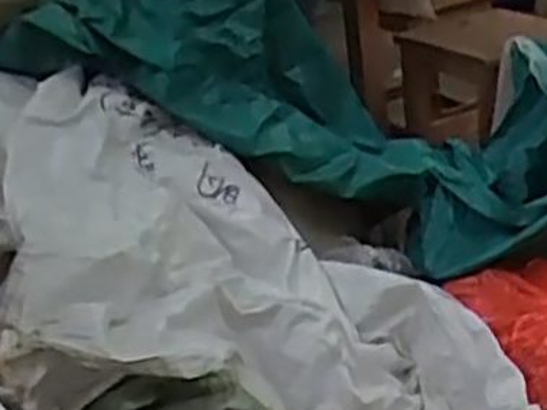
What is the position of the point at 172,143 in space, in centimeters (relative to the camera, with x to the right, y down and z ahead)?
(-12.7, -7.7, 125.6)

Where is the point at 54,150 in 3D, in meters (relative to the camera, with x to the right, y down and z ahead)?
(-0.252, -0.062, 1.159)

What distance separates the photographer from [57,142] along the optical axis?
1175 millimetres

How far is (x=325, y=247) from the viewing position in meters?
1.311

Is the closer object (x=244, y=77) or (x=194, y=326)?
(x=194, y=326)

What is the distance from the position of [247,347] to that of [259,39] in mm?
521

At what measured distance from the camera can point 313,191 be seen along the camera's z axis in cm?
131.6

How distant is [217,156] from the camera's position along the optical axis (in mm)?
1274

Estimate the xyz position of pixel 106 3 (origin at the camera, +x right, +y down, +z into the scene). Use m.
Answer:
(-0.206, -0.249, 1.247)

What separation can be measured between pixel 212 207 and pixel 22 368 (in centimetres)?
38.4

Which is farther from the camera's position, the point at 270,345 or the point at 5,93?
the point at 5,93

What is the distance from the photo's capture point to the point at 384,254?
130.0cm

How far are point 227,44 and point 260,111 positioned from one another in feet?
0.329

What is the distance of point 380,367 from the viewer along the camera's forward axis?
110.0cm

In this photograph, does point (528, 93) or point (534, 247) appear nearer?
point (534, 247)

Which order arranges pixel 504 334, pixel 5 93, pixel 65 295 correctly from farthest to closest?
pixel 5 93 → pixel 504 334 → pixel 65 295

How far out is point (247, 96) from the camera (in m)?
1.340

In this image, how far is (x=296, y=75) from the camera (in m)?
1.449

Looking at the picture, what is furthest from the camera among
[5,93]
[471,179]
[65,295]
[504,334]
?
[471,179]

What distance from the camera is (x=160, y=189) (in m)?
1.151

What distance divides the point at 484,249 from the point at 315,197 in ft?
0.777

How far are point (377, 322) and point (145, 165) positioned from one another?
33.7cm

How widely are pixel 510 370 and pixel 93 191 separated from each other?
500 millimetres
